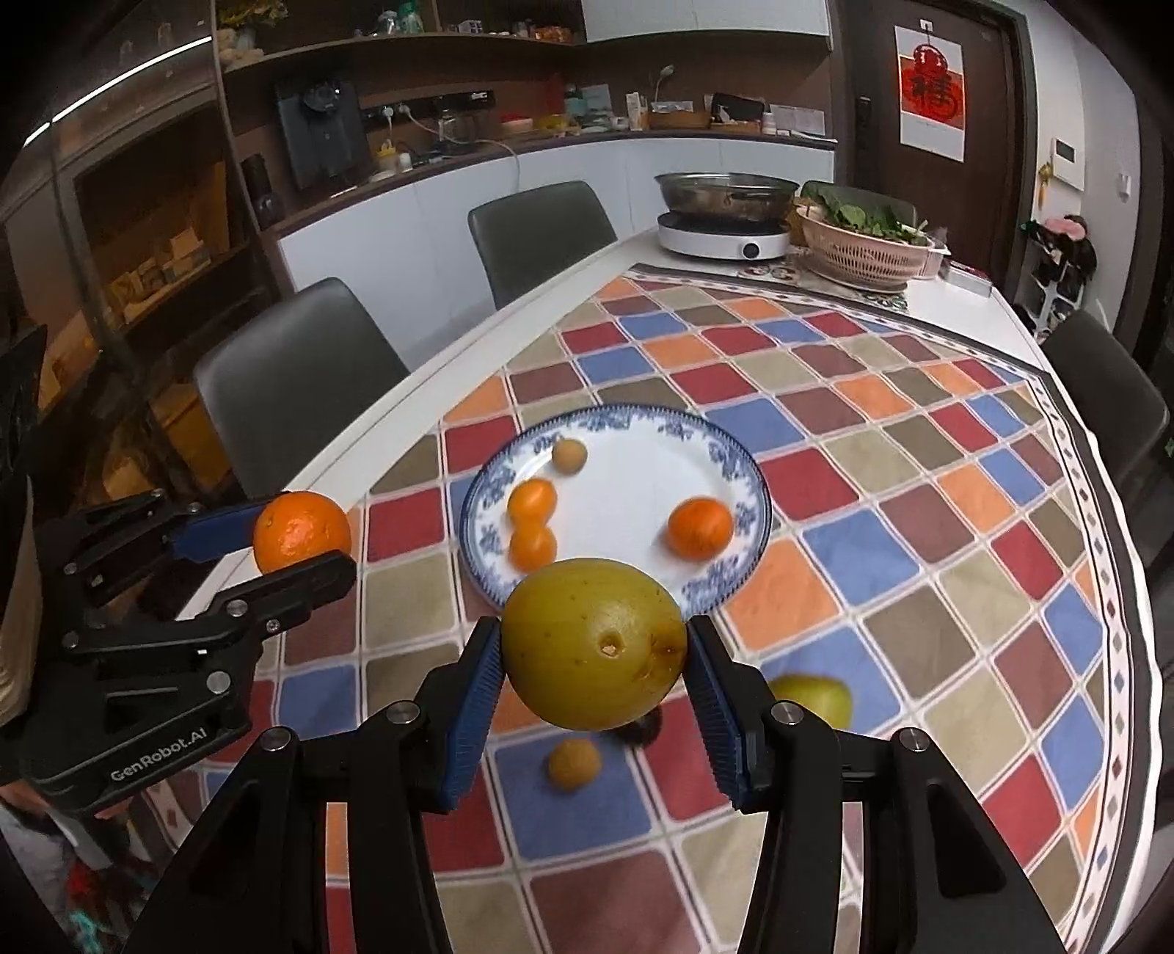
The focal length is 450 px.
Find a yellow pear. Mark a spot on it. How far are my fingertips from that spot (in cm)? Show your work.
Where the fingertips would meet: at (598, 629), depth ≈ 12.9 cm
Yellow pear: at (595, 643), depth ≈ 9.4 cm
Ahead = object depth − fingertip depth = 9.4 − 12.9 = -3.5 cm
Right of the fingertips ≈ -0.1 cm
Down from the fingertips ≈ -0.7 cm
Straight-line distance = √(ahead² + right² + down²) = √((-3.5)² + (-0.1)² + (-0.7)²) = 3.6 cm
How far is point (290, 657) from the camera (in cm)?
26.5
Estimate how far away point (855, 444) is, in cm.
34.7
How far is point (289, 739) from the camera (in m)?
0.06
